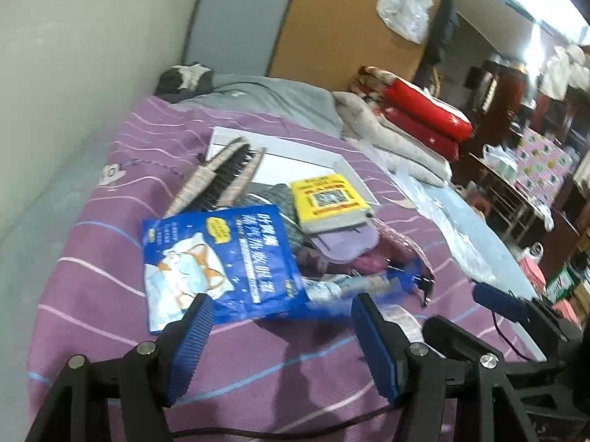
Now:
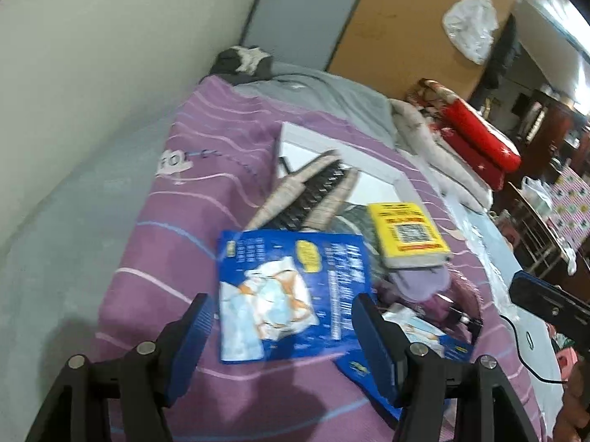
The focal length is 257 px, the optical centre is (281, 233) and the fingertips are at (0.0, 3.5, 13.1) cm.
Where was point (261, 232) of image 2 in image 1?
[177, 217]
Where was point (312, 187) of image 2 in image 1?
[225, 174]
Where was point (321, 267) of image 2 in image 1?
[231, 237]
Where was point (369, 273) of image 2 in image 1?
[285, 239]
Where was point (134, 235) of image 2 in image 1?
[74, 233]
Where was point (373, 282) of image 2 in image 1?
[293, 249]
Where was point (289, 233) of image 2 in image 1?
[201, 213]
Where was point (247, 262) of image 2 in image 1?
[164, 243]
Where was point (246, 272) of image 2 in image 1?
[163, 251]
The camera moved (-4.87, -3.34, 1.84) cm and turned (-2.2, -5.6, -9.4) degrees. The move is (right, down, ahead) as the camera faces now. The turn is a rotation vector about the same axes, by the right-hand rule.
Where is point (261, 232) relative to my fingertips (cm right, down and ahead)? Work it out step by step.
Match in image 1: (177, 217)
Lens distortion: too large to triangulate
Estimated depth ≈ 19.1 cm
Right of the camera = (x − centre x) × depth / focal length = (261 − 281) × 19.1 / 257 = -1.5 cm
Down from the camera = (y − centre y) × depth / focal length = (232 − 233) × 19.1 / 257 = -0.1 cm
Offset = (right, down, depth) − fingertips = (-1.5, -0.1, 19.1) − (0.0, 3.5, 13.1) = (-1.5, -3.6, 6.0) cm
Between the fingers? no
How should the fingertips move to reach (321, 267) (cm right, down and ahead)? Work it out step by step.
Match in image 1: (231, 237)
Lens distortion: small
With the camera's turn undone = (231, 237) rotated by (2.2, 5.6, 9.4) degrees = (257, 221)
Parallax in x = 257 − 321 = -64 px
Pixels from centre = 257 − 281 = -24 px
Depth = (focal length × move right − pixels from centre × move ahead) / parallax = (257 × (-4.87) − (-24) × 1.84) / (-64) = (-1251.59 − (-44.16)) / (-64) = -1207.43 / (-64) = 18.9 cm
Right of the camera = (x − centre x) × depth / focal length = (321 − 281) × 18.9 / 257 = 2.9 cm
Down from the camera = (y − centre y) × depth / focal length = (267 − 233) × 18.9 / 257 = 2.5 cm
Offset = (right, down, depth) − fingertips = (2.9, 2.5, 18.9) − (0.0, 3.5, 13.1) = (2.9, -1.0, 5.8) cm
Between the fingers? no
